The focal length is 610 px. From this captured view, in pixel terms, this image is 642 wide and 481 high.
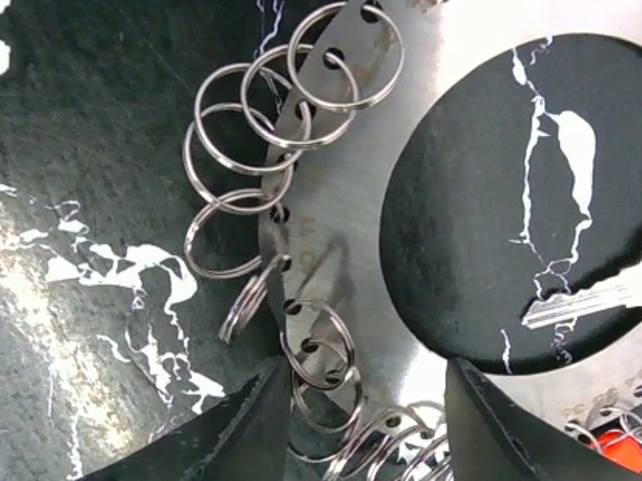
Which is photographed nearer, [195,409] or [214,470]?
[214,470]

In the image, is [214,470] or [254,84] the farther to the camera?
[254,84]

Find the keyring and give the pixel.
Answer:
(338, 221)

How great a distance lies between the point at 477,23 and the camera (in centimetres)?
12.6

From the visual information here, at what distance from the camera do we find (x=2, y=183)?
4.97 inches

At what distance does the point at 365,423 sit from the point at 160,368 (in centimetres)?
5.6

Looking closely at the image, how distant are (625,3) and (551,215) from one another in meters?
0.049

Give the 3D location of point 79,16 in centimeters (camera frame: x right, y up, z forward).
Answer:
(-4.4, 4.1, 11.8)

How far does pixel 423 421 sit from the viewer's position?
0.537 ft

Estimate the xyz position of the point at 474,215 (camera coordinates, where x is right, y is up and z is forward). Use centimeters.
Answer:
(3.7, 0.6, 14.4)

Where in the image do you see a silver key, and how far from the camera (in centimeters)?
[630, 288], 15.4 centimeters

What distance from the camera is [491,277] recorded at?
5.94 inches

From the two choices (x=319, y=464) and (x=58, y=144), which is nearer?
(x=58, y=144)

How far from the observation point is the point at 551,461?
3.03 inches

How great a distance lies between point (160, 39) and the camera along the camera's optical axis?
12.1cm

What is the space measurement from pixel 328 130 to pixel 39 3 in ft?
0.189

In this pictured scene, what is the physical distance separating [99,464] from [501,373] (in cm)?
10.7

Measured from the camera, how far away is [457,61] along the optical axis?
0.421ft

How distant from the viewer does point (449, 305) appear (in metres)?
0.152
